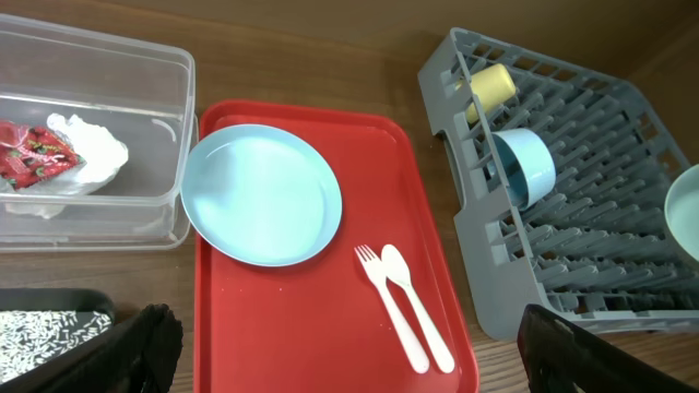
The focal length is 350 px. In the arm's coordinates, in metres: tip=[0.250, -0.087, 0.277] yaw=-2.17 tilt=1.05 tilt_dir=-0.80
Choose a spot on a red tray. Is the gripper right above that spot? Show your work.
Red tray: at (317, 326)
Going straight down, the gripper lands at: (243, 386)
Error right in the image ≈ 0.067 m
Error up in the image ≈ 0.059 m
Image right, in the arm's axes = (cos(yaw), sin(yaw)) = (cos(-2.17), sin(-2.17)) = (-0.564, -0.826)
Image up, in the arm's axes = (-sin(yaw), cos(yaw)) = (0.826, -0.564)
Move = error right × image right + error up × image up = 0.067 × (-0.564, -0.826) + 0.059 × (0.826, -0.564) = (0.011, -0.089) m
Target = tip + move = (0.250, -0.087) + (0.011, -0.089) = (0.261, -0.176) m
Distance to move = √(0.011² + (-0.089)²) = 0.090 m
Lined up (within 0.02 m)? 0.090 ≥ 0.02, so no
